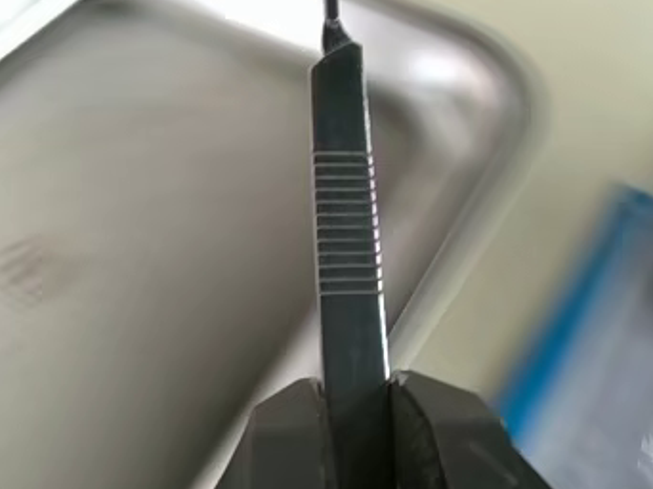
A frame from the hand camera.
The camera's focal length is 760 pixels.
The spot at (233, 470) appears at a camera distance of 7 centimeters.
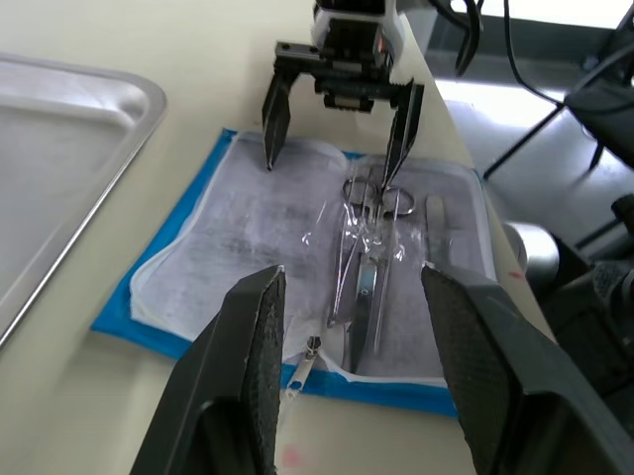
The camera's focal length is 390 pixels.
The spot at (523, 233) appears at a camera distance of 38 centimeters.
